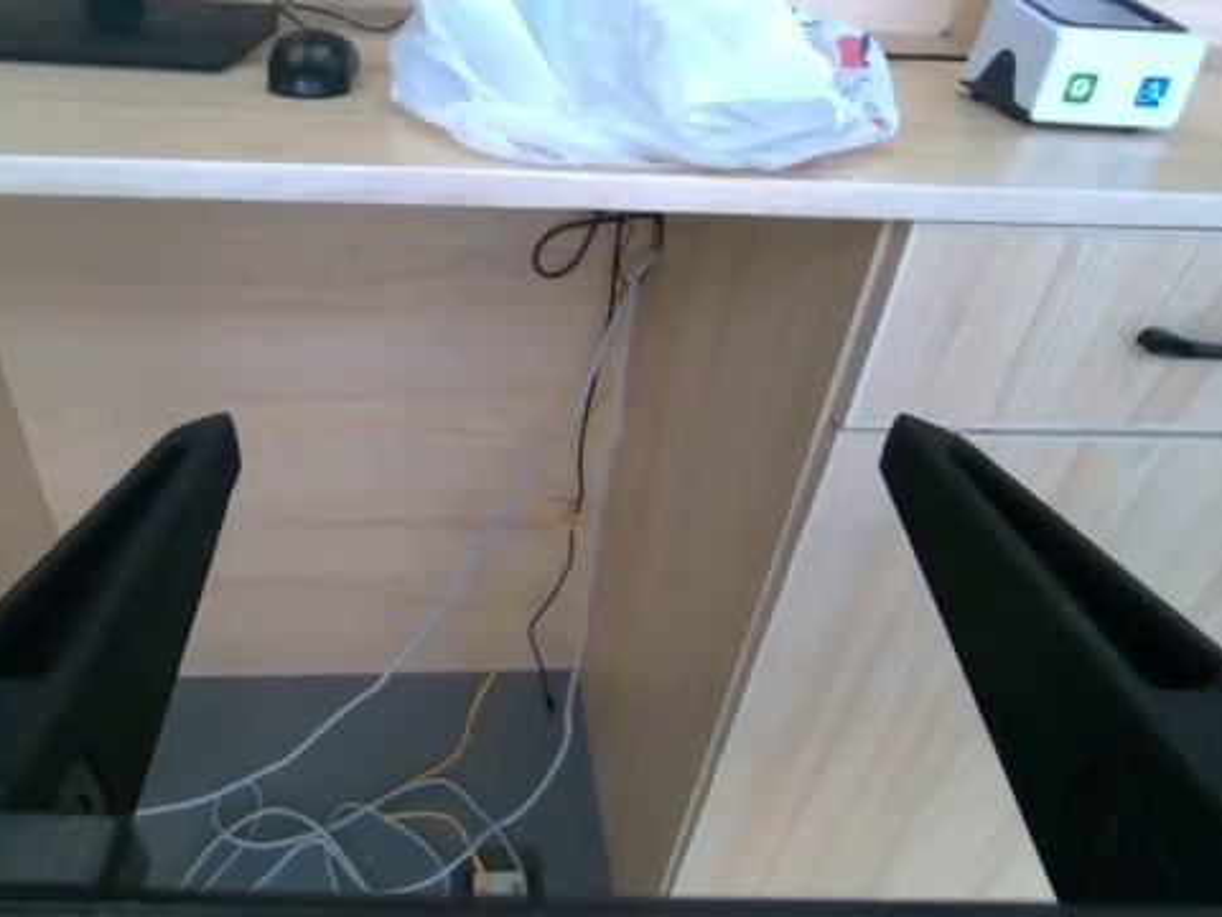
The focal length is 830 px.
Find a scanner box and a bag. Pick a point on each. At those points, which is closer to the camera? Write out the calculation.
Scanner box: at (1083, 52), depth ~ 49.9 cm
Bag: at (647, 75), depth ~ 34.8 cm
Compare the depths: 34.8 < 49.9
Closer: bag
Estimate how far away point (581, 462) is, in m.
1.02
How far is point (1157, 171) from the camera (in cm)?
45.3
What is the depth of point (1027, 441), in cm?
53.2
